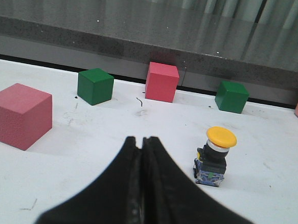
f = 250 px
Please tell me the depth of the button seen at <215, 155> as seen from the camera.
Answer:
12.7 inches.
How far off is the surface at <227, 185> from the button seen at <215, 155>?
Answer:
approx 2.3 inches
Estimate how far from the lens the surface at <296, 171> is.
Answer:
16.1 inches.
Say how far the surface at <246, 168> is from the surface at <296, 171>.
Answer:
About 3.4 inches apart.
